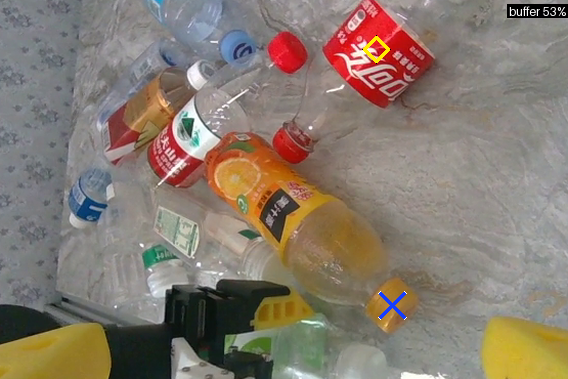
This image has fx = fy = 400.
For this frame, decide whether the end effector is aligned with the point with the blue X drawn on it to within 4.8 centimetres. No
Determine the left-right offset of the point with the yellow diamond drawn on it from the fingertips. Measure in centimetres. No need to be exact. Right: 5 centimetres
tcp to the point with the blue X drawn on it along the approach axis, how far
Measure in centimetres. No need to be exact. About 11 centimetres
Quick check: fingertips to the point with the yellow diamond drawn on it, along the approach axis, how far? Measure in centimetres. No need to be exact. About 18 centimetres
